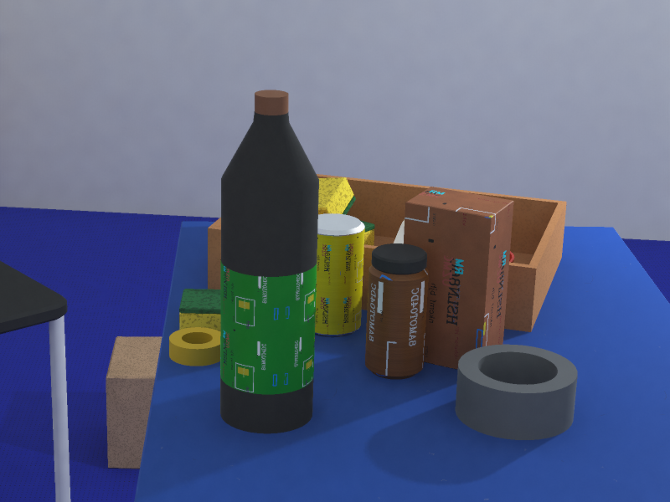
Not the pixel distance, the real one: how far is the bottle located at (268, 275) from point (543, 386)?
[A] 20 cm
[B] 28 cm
[B]
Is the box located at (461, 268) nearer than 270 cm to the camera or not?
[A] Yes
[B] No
[A]
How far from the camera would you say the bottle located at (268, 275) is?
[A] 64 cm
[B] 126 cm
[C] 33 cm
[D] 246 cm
[B]
